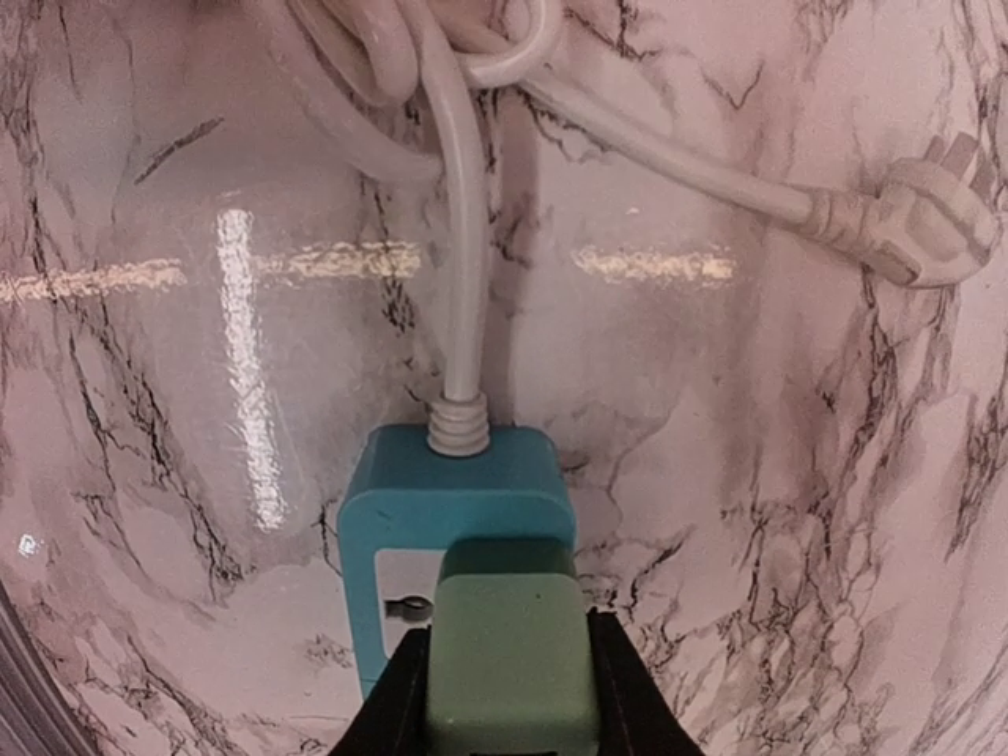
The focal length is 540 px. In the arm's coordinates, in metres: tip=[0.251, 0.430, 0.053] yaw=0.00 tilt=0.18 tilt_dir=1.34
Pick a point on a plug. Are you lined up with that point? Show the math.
Plug: pixel (930, 232)
Spot straight below the gripper: (487, 524)
Error right in the picture ≈ 0.103 m
Error up in the picture ≈ 0.080 m
Picture right, in the arm's axes = (cos(yaw), sin(yaw)) = (cos(0.00), sin(0.00)) = (1.000, 0.000)
Picture up, in the arm's axes = (-sin(yaw), cos(yaw)) = (0.000, 1.000)
Move = error right * picture right + error up * picture up = 0.103 * (1.000, 0.000) + 0.080 * (0.000, 1.000) = (0.103, 0.080) m
New position = tip + move = (0.251, 0.430) + (0.103, 0.080) = (0.354, 0.510) m
Length of the move = sqrt(0.103^2 + 0.080^2) = 0.130 m
Lined up (within 0.02 m)? 0.130 >= 0.02, so no
